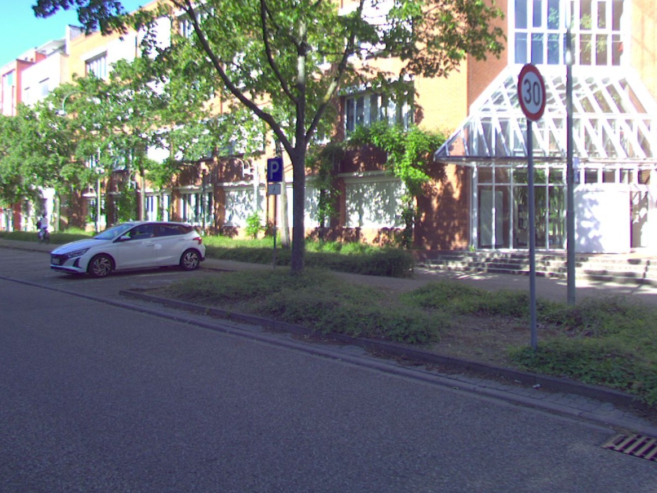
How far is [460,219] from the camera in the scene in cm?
1972

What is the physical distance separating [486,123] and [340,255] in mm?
7498

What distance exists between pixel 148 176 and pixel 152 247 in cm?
1915

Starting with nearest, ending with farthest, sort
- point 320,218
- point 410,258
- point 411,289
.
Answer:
point 411,289
point 410,258
point 320,218

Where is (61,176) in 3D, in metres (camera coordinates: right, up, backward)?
(-15.45, 4.02, -33.68)

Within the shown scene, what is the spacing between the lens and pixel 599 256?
1597 cm

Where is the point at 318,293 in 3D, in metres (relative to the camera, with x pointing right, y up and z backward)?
(-0.15, -0.72, -9.11)

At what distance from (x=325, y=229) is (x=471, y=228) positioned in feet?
24.2

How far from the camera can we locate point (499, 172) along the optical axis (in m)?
21.1

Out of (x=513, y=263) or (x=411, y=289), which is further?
(x=513, y=263)

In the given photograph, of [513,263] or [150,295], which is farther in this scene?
[513,263]

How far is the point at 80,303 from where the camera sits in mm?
11113

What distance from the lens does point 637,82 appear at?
20.5 meters

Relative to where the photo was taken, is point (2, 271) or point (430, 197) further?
point (430, 197)

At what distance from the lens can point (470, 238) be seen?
1966cm

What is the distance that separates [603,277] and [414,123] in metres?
8.04

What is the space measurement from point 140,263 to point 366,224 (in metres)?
10.3

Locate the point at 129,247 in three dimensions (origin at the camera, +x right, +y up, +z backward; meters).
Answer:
(-5.31, -0.02, -15.55)

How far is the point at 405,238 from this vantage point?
2025cm

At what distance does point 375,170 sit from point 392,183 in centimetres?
82

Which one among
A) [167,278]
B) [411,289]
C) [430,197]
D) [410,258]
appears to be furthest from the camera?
[430,197]

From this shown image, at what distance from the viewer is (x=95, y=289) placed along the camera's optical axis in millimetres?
12822

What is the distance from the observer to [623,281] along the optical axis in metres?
14.3
